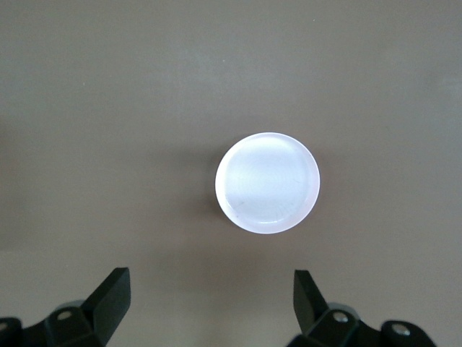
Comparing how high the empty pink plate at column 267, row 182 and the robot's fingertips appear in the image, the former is higher.
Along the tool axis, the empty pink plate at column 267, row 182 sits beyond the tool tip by 350 mm.
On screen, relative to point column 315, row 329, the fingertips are higher.
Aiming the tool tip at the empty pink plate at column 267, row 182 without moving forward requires 77 mm to the right and 5 mm up.
